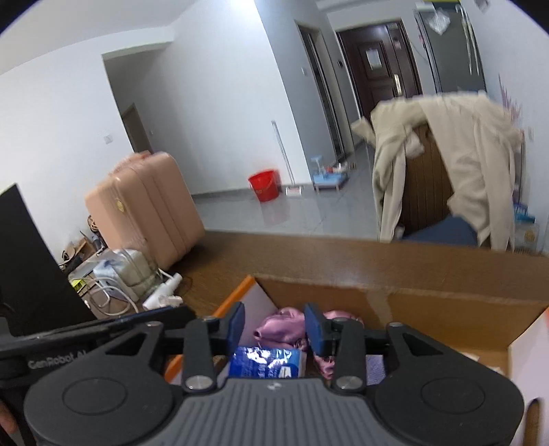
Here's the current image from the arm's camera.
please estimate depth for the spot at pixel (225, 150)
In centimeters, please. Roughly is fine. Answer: 301 centimeters
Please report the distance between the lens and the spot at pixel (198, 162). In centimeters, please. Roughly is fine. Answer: 339 centimeters
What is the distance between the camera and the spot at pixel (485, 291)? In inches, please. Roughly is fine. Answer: 9 inches
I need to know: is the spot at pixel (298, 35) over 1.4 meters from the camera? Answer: Yep
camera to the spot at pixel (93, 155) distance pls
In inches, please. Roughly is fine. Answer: 78 inches
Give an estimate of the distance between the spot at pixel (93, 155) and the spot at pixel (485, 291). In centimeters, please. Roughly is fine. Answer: 290 centimeters
